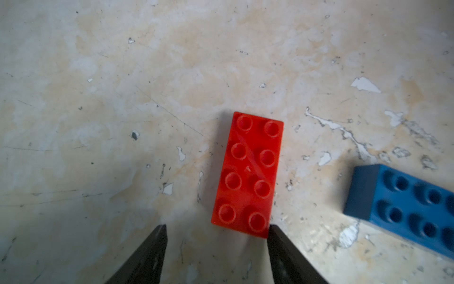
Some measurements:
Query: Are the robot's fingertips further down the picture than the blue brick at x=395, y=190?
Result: yes
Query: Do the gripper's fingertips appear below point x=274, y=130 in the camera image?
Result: yes
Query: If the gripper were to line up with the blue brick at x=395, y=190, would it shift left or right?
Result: right
